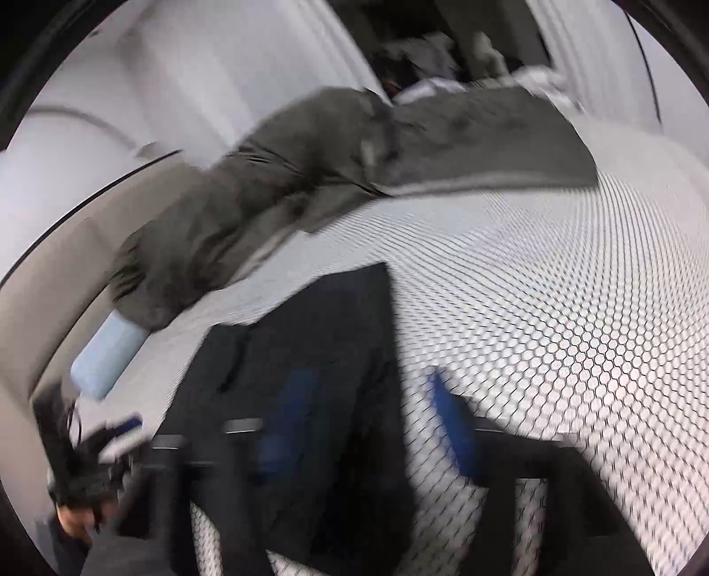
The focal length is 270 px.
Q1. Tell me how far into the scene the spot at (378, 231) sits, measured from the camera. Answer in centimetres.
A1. Its depth is about 49.5 cm.

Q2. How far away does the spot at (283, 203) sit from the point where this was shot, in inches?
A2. Its depth is about 27.5 in.

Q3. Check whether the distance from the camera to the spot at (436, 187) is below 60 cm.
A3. Yes

